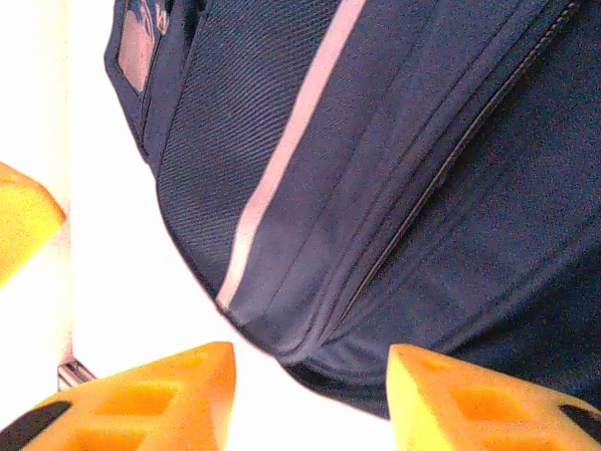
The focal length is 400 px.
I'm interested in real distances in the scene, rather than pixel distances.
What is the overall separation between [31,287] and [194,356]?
2.328 feet

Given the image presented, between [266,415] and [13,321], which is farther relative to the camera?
[13,321]

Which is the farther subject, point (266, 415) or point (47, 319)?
point (47, 319)

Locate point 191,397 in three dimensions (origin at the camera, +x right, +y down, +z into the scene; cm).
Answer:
(-1.8, 2.9, 6.7)

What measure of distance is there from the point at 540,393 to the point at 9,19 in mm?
788

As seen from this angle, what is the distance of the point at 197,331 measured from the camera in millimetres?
396

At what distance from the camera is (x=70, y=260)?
642 millimetres

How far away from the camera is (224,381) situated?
8.5 centimetres

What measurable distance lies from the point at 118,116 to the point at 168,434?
0.512 m

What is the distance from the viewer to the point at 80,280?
2.019ft

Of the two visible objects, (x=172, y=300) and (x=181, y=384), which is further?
(x=172, y=300)

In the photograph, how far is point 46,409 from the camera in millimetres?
63

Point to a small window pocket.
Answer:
[139,39]

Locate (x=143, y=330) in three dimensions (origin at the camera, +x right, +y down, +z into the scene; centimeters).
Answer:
(-18.9, 12.7, 47.7)

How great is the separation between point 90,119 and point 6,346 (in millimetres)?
395

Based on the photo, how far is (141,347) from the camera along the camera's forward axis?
0.483m

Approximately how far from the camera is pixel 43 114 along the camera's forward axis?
63.8 cm

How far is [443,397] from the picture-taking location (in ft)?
0.219
